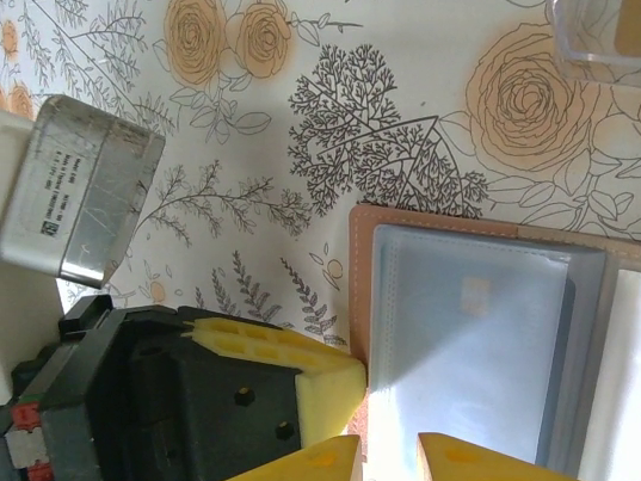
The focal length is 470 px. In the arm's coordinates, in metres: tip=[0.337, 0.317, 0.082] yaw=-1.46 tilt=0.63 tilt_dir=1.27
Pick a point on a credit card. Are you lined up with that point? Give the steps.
Credit card: at (478, 340)
Spot straight below the gripper: (490, 368)
Error right in the image ≈ -0.003 m
Error up in the image ≈ 0.007 m
Image right, in the arm's axes = (cos(yaw), sin(yaw)) = (cos(-1.46), sin(-1.46)) = (0.111, -0.994)
Image up, in the arm's axes = (-sin(yaw), cos(yaw)) = (0.994, 0.111)
Move = error right × image right + error up × image up = -0.003 × (0.111, -0.994) + 0.007 × (0.994, 0.111) = (0.007, 0.004) m
New position = tip + move = (0.337, 0.317) + (0.007, 0.004) = (0.344, 0.321) m
Distance to move = √(0.007² + 0.004²) = 0.008 m
Lined up (within 0.02 m)? 0.008 < 0.02, so yes
